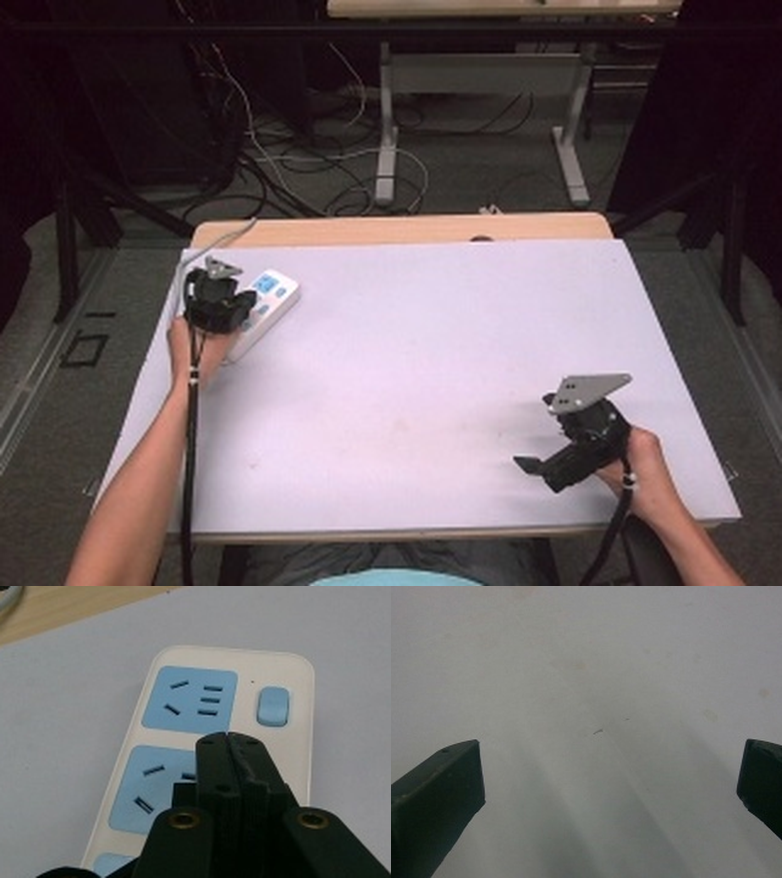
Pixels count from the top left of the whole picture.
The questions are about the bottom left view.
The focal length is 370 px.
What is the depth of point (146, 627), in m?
0.218
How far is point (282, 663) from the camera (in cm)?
15.5
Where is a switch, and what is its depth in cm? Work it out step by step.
Position in the image: (274, 705)
Opposite edges: (257, 706), (288, 706)
Size in pixels = 288 - 257 = 31 px
Physical size ≈ 1.2 cm
Depth = focal length · physical size / size in pixels = 370 · 1.2 / 31 = 14.3 cm
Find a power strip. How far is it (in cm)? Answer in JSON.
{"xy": [179, 738], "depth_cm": 13.9}
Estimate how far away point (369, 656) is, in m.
0.191
